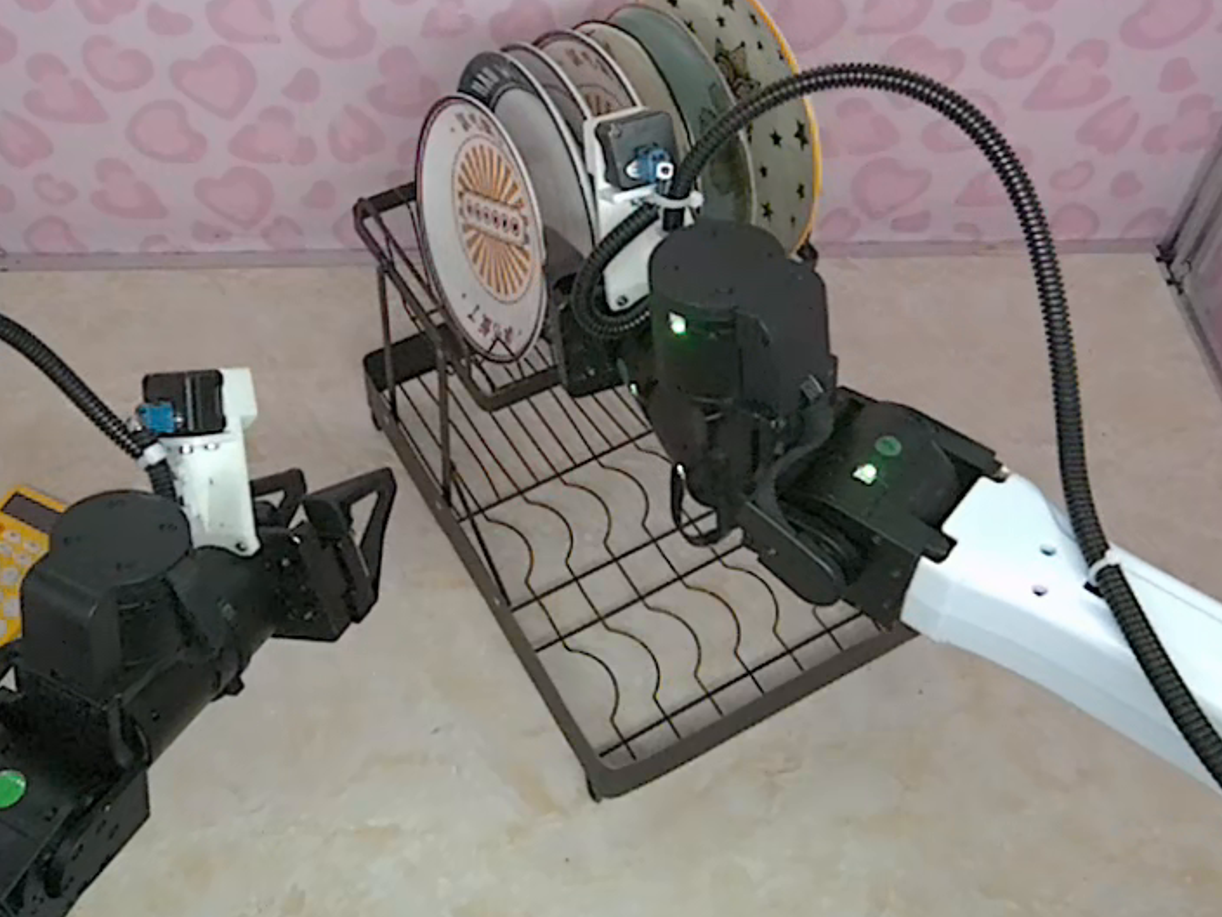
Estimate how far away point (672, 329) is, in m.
0.53
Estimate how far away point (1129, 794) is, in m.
0.90
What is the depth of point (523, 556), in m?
1.00
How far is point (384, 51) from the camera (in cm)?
109.4
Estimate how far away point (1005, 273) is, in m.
1.23
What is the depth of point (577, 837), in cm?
88.8
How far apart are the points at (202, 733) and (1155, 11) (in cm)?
95.0
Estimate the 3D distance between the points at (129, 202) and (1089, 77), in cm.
86.5
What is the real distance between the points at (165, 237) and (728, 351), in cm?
84.7
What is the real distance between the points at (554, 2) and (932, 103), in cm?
59.1
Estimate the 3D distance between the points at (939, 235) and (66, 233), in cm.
84.1
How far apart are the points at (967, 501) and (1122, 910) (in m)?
0.50
